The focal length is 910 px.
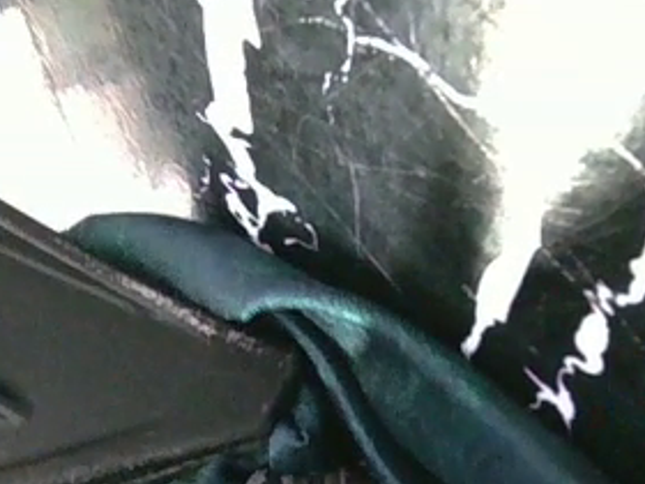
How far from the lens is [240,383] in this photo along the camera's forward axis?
118mm

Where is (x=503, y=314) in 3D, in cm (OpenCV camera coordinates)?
(1.7, 0.7, 8.7)

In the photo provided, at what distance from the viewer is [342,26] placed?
0.074 m

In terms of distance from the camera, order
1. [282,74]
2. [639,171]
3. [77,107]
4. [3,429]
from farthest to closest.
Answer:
[77,107], [3,429], [282,74], [639,171]

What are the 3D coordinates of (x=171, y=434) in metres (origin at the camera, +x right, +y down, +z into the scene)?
(-0.019, 0.025, 0.114)

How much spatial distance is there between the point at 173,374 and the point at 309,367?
0.060ft

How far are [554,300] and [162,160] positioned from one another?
2.60 inches

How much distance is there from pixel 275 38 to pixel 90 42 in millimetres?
42

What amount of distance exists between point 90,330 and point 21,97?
0.057m

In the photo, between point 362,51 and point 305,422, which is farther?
point 305,422

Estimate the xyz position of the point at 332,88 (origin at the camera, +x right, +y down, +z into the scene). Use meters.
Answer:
(0.001, -0.013, 0.082)

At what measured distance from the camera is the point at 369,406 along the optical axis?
0.113 m

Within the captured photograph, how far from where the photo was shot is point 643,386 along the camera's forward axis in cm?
7.7

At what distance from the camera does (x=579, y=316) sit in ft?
0.253

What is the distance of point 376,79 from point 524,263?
0.79 inches

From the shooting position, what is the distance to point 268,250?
121 mm

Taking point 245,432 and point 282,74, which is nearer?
point 282,74

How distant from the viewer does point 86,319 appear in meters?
0.119

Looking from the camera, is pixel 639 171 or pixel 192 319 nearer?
pixel 639 171

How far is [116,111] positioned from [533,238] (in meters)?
0.072

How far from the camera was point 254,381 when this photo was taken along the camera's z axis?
4.66 inches

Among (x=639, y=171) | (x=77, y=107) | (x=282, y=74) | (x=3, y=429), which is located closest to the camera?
(x=639, y=171)

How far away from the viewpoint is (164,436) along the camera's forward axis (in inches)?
4.46
